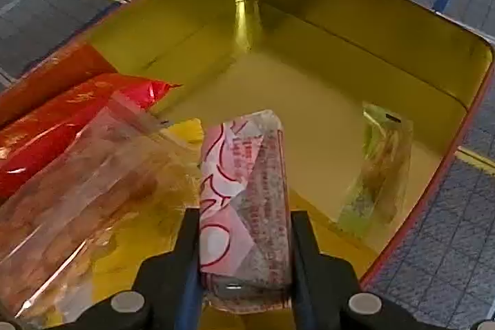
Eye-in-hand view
If the image were cropped to keep only x < width / 2, would the small green packet located at 373,203 be cut out?
A) yes
B) no

A

Is the small green packet located at 373,203 closer to the image's right edge than to its left edge?
A) no
B) yes

B

If the small green packet located at 373,203 were moved to exactly where the pink packet located at 242,193 is, would it look bigger in the photo?
A) yes
B) no

A

